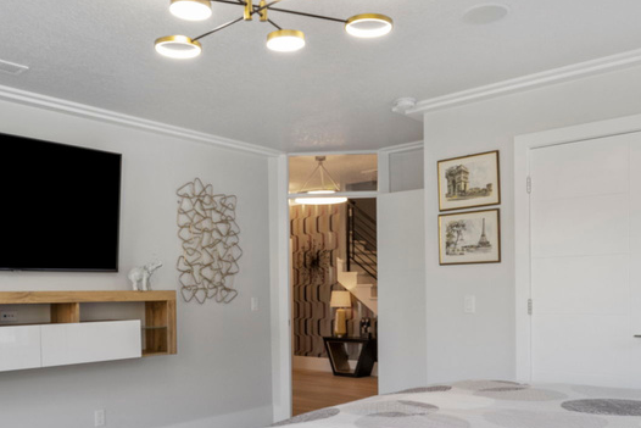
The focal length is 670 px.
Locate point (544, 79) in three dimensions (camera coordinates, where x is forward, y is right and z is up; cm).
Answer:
(388, 122, 72)

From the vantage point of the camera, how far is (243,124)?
190 inches

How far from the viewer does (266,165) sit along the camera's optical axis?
5750 mm

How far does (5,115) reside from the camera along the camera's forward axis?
156 inches

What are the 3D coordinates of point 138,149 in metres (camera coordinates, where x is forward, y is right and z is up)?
(4.71, -1.29, 0.44)

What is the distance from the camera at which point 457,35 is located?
10.8 feet

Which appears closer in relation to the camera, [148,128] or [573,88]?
[573,88]

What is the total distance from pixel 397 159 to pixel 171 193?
1.87 m

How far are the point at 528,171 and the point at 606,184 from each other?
0.43 metres

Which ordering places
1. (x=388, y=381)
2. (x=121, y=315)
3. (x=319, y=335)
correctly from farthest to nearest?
(x=319, y=335), (x=388, y=381), (x=121, y=315)

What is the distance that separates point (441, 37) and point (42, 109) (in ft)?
8.03

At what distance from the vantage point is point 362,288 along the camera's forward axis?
8.92 meters

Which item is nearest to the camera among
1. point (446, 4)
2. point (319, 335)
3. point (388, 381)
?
point (446, 4)

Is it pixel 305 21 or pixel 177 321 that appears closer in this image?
pixel 305 21

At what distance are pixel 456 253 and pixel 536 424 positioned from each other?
2.42 metres

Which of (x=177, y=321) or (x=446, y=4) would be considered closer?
(x=446, y=4)

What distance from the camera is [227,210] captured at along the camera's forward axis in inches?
209

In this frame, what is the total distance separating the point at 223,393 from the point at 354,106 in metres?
2.43

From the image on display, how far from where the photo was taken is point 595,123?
3.74 metres

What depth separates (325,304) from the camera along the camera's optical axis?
371 inches

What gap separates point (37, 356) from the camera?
3.61 m

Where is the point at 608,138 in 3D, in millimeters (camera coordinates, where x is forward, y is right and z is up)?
(3689, 1510, 382)

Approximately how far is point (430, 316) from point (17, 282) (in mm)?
2588
